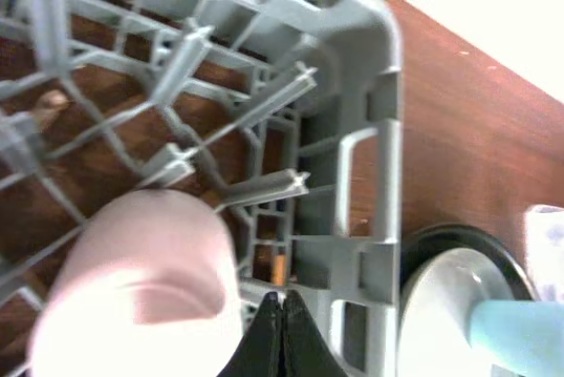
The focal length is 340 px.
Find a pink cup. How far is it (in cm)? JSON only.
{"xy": [148, 273], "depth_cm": 10.0}
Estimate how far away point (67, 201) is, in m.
0.174
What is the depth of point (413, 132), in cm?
35.3
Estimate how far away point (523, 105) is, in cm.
48.7
